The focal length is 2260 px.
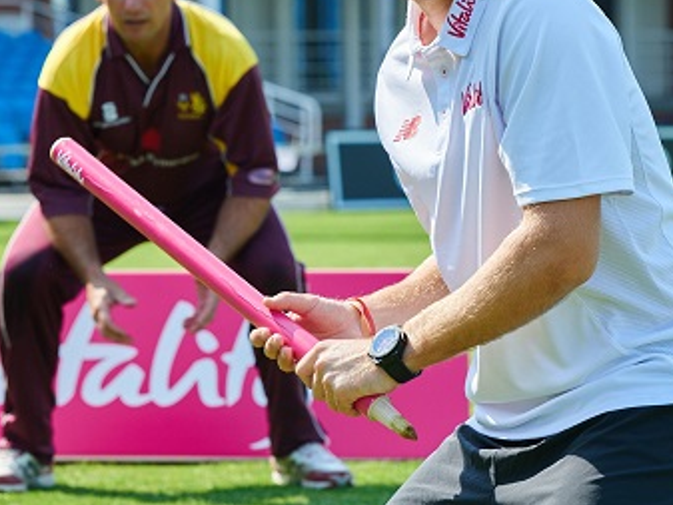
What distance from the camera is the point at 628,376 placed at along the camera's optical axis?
13.5 feet

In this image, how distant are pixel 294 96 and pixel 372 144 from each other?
6.83m

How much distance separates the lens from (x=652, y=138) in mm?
4146

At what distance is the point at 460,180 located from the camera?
4.21 metres

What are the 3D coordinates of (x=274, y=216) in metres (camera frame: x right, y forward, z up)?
(-0.22, 8.12, 0.13)

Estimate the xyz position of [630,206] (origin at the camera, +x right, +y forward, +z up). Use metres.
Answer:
(0.53, 4.11, 0.08)

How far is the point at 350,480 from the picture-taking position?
8.23 meters

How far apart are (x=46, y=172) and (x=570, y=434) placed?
4.02 metres

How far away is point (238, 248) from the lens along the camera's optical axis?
798 centimetres

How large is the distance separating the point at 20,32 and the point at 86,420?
26.7 meters

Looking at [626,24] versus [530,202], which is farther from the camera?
[626,24]

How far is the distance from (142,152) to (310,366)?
3.92 m

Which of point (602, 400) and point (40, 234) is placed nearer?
point (602, 400)

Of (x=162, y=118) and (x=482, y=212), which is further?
(x=162, y=118)

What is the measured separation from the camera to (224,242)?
789 centimetres

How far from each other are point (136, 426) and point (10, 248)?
1113 mm

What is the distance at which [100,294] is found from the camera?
7.66 meters

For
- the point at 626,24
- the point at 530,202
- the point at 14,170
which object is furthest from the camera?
the point at 626,24

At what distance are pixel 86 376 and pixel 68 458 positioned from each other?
0.34 meters

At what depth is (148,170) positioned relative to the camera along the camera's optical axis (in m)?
8.01

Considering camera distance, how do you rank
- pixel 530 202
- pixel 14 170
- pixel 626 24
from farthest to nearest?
pixel 626 24
pixel 14 170
pixel 530 202

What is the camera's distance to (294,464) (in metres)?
8.30

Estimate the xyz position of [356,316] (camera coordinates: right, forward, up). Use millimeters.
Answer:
(40, 4561, -129)
